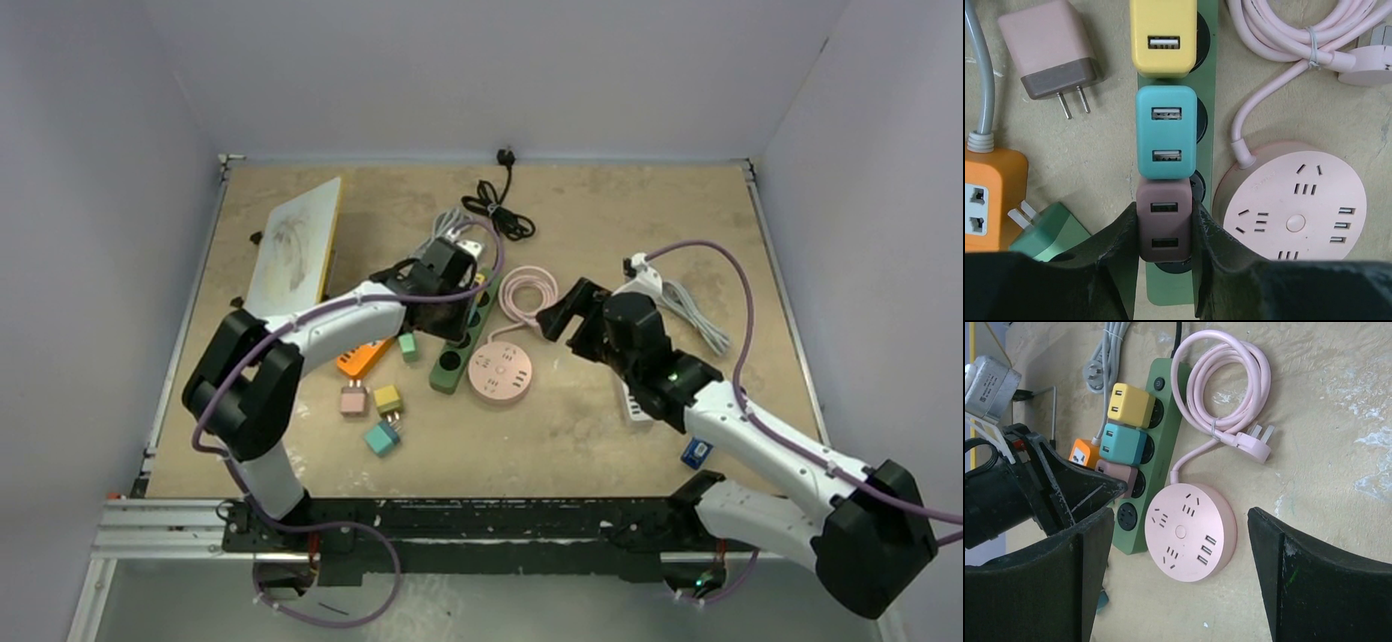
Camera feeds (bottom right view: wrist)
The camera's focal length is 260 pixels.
Is my end effector aligned on the round pink socket at <1188, 532> inside 2 in?
A) Yes
B) No
-> B) No
how far till the fingertips are even with the round pink socket at <1188, 532>
Roughly is fine.
-> 2 in.
